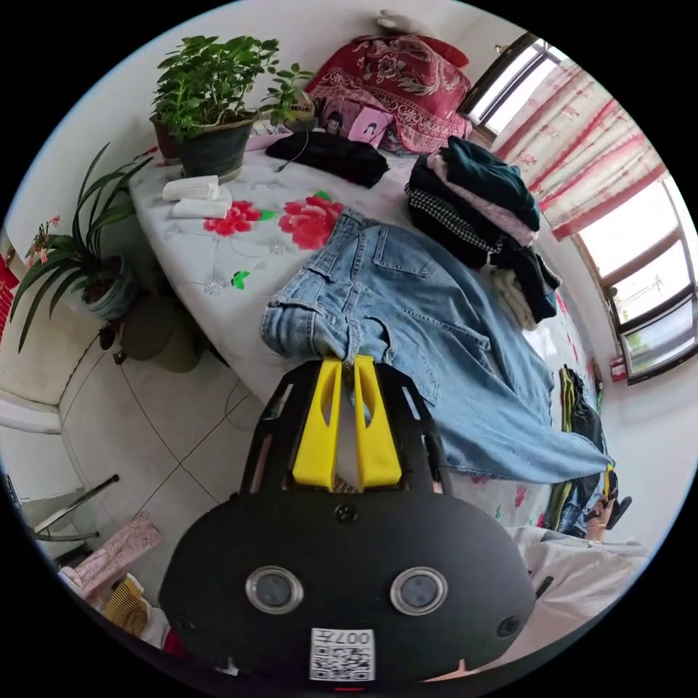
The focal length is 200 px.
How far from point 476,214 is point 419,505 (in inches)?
22.55

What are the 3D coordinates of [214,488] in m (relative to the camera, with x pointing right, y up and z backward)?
(-0.693, -0.675, -0.742)

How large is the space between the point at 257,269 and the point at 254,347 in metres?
0.142

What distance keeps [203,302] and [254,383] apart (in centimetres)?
15.6

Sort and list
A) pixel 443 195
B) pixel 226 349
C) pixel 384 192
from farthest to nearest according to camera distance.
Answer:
1. pixel 384 192
2. pixel 443 195
3. pixel 226 349

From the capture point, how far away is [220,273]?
285 mm

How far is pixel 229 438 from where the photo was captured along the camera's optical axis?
2.797ft

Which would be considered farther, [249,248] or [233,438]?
[233,438]

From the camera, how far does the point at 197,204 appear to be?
0.282 meters

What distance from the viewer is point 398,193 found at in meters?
0.551

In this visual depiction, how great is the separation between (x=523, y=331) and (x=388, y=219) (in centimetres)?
60.9

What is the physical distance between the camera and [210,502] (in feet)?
2.314

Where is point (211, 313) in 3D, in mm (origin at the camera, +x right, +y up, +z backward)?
(-220, 63, -269)

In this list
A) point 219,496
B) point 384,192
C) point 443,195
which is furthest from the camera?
point 219,496

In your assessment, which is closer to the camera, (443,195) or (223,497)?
(443,195)

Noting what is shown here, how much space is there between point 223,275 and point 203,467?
999 mm

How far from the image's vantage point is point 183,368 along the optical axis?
0.831m

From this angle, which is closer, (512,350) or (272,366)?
(272,366)

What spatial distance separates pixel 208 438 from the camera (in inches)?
32.02

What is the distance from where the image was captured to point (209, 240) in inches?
11.43

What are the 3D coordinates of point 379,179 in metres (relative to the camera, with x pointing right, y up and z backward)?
(0.087, 0.578, -0.529)

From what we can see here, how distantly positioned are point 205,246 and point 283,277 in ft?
0.565

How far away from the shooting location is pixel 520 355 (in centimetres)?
50.0
